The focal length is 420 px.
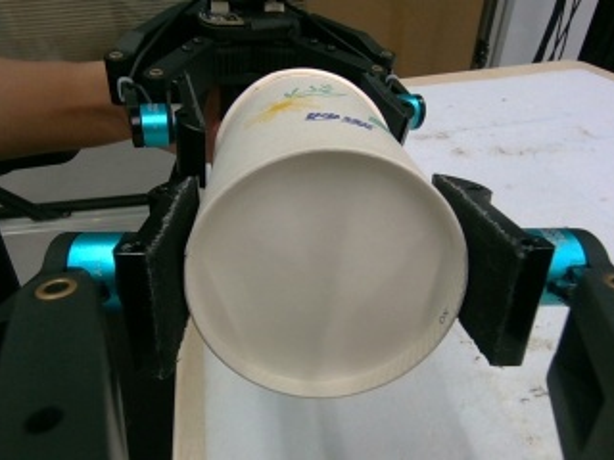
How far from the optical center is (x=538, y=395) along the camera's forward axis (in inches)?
8.15

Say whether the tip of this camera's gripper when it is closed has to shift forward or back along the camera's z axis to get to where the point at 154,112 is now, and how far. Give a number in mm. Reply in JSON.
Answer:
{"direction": "forward", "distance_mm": 31}

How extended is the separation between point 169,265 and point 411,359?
0.05 m

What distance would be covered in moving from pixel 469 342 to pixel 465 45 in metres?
1.92

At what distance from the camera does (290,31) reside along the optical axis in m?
0.20

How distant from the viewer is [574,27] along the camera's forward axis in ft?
4.09

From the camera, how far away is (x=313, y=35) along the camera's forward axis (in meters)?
0.21

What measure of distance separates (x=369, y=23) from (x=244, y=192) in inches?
74.20

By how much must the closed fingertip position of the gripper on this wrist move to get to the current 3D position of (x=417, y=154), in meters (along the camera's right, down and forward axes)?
(0.102, -0.078, 0.289)

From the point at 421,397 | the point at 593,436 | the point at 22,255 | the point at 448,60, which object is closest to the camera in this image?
the point at 593,436

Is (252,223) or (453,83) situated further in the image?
(453,83)

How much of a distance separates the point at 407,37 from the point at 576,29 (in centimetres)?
68.4

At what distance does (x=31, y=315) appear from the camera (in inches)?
2.29

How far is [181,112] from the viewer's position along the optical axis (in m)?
0.14

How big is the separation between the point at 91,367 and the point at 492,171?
37.9cm

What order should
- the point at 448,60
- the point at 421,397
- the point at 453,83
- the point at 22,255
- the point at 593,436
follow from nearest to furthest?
the point at 593,436, the point at 421,397, the point at 453,83, the point at 22,255, the point at 448,60

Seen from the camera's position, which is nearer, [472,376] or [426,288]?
[426,288]

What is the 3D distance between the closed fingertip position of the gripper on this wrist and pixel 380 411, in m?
0.12

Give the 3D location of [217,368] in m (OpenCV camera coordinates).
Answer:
(-0.048, 0.075, 0.222)

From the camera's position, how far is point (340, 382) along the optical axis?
3.46 inches

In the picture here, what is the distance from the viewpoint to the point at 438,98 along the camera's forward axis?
0.51m

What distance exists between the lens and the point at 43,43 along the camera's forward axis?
1.92 metres

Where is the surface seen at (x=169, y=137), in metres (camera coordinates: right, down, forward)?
(-0.048, -0.033, 0.144)

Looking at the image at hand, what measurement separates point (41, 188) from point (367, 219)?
1762 millimetres

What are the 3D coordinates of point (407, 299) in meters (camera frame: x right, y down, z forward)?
(0.019, 0.013, 0.081)

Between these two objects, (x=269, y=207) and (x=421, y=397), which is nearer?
(x=269, y=207)

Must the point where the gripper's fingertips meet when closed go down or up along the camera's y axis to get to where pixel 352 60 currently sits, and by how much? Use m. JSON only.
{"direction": "up", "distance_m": 0.082}
